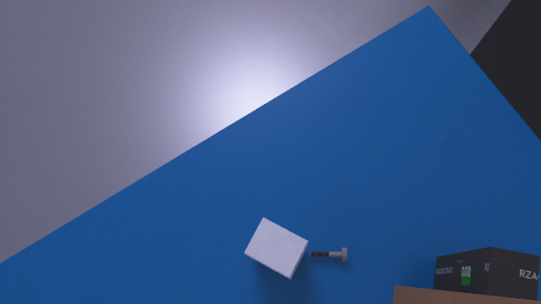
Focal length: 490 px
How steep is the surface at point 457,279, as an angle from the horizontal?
90 degrees
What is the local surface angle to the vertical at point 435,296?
11 degrees
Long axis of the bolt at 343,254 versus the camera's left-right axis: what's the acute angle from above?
1 degree
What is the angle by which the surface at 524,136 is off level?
0 degrees
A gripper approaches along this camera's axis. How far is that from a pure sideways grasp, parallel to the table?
75 degrees
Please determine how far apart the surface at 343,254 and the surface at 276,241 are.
114 mm
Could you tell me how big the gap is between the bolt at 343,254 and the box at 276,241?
5 mm
